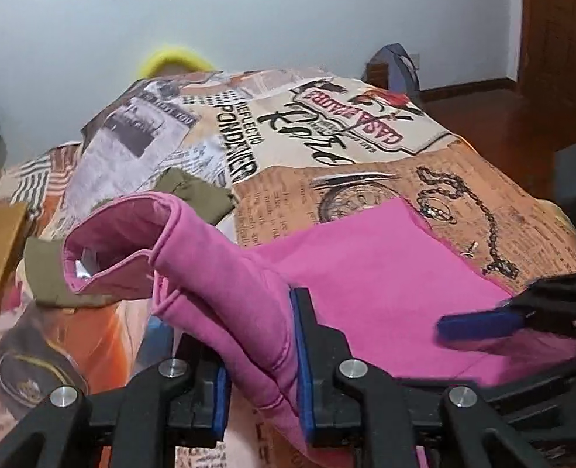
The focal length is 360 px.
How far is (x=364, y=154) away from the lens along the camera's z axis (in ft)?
1.771

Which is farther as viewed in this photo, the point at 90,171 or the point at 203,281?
the point at 90,171

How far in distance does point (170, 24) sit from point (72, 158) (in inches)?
30.84

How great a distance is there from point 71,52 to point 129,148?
99.9cm

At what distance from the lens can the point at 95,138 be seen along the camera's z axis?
27.40 inches

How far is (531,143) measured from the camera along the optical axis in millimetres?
1501

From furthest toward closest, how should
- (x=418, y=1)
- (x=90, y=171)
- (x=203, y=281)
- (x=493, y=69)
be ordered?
1. (x=493, y=69)
2. (x=418, y=1)
3. (x=90, y=171)
4. (x=203, y=281)

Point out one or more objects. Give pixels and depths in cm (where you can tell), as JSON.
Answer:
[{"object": "pink pants", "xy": [385, 276]}, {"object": "newspaper-print cover", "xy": [320, 137], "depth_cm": 58.1}]

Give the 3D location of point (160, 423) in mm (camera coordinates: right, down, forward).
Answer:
(-26, 40, 64)

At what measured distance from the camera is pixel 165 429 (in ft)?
0.213

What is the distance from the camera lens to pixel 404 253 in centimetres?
29.9

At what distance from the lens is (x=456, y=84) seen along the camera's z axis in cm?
191.0

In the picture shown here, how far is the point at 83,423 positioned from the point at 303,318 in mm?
67

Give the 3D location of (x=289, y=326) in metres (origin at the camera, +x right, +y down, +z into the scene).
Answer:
(0.001, 0.027, 0.101)

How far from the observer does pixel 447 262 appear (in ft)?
0.935

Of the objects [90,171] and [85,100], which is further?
[85,100]

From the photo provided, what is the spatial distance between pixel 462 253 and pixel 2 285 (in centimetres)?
72.8

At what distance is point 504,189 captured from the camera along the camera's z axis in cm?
43.7
